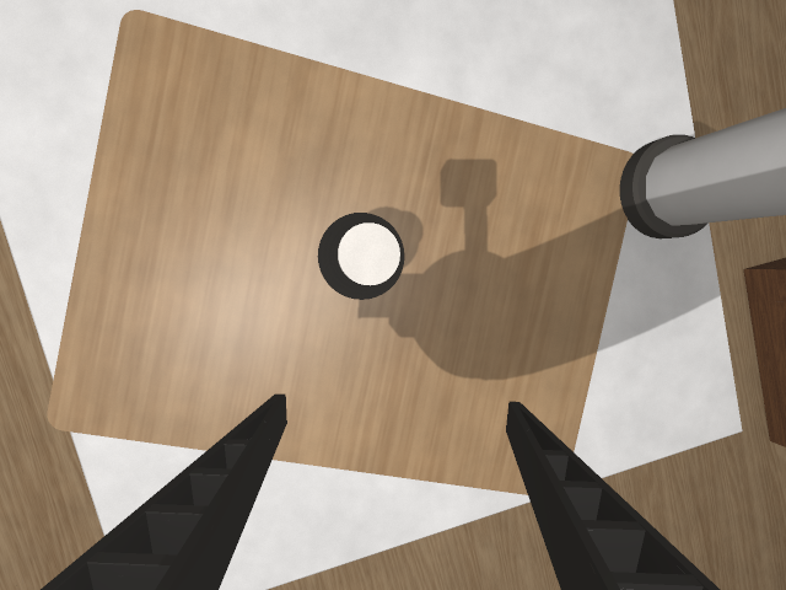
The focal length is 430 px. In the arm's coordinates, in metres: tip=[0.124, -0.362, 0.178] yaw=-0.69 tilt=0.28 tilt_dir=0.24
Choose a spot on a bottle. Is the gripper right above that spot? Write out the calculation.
Bottle: at (361, 256)
Going straight down, the gripper lands at: (352, 318)
Gap right in the image ≈ -0.006 m (as if seen from straight overhead; perspective puts the point's pixel right of the landing spot)
Gap up in the image ≈ 0.050 m
Image right, in the arm's axes = (cos(yaw), sin(yaw)) = (cos(-0.69), sin(-0.69)) = (0.771, -0.637)
Image up, in the arm's axes = (-sin(yaw), cos(yaw)) = (0.637, 0.771)
Move = gap right × image right + gap up × image up = -0.006 × (0.771, -0.637) + 0.050 × (0.637, 0.771) = (0.027, 0.042) m
New position = tip + move = (0.124, -0.362) + (0.027, 0.042) = (0.151, -0.320) m
Distance to move = √(0.027² + 0.042²) = 0.050 m
Lined up (within 0.02 m)? 0.050 ≥ 0.02, so no
